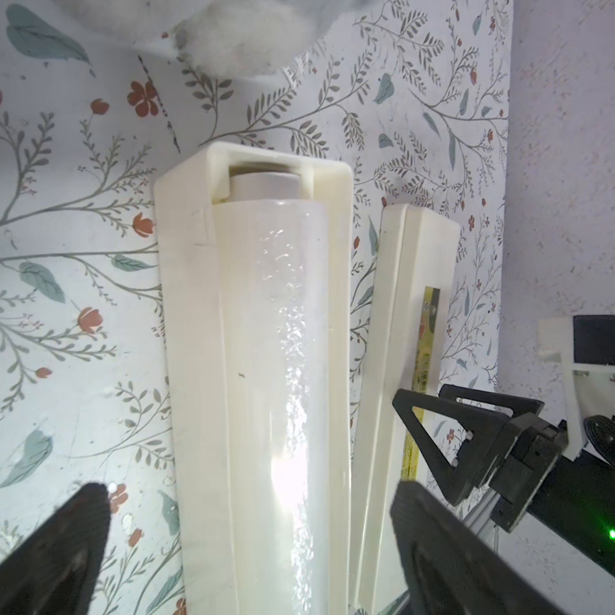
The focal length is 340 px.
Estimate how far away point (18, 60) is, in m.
0.146
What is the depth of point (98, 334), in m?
0.174
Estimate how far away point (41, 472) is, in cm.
16.4
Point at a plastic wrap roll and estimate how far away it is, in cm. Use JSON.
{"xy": [272, 233], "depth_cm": 15.0}
